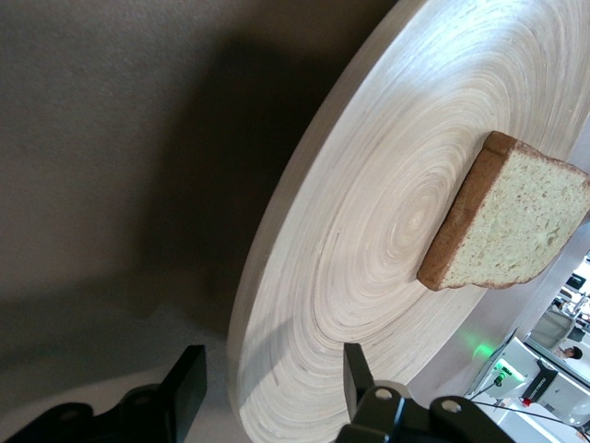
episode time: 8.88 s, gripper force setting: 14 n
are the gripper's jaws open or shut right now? the gripper's jaws are open, with a wide gap between them.
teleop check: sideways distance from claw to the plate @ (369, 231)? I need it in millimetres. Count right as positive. +49
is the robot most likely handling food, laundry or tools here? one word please food
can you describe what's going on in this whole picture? a slice of bread with a brown crust sits on a big round pale plate or board with a swirly grain. two black gripper fingers reach in from the bottom edge, and a plain greyish-brown surface fills the left side. at the lower right there's a bright, cluttered background with a green light and part of a person.
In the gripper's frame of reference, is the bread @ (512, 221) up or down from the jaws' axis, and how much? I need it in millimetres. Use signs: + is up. +56
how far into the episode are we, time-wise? the episode time is 8.88 s.
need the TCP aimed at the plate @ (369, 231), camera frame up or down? up
